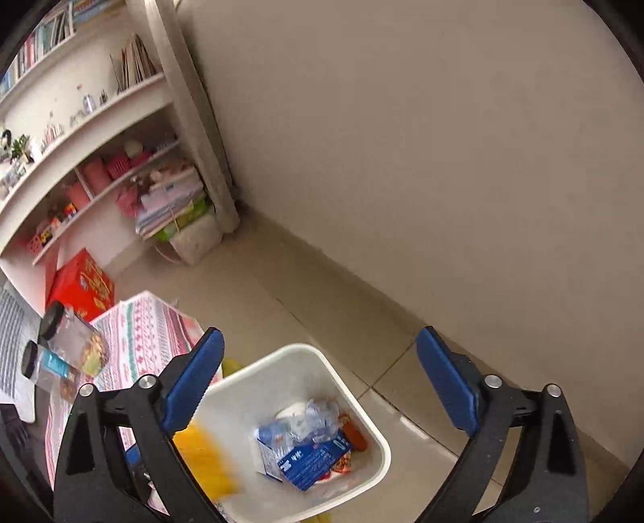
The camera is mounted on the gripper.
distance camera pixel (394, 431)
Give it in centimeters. 42.4
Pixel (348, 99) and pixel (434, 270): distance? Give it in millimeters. 323
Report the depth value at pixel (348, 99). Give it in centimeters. 33.1
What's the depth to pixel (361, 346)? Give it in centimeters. 58.7
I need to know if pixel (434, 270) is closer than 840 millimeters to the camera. Yes
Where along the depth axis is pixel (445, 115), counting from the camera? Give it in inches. 9.2
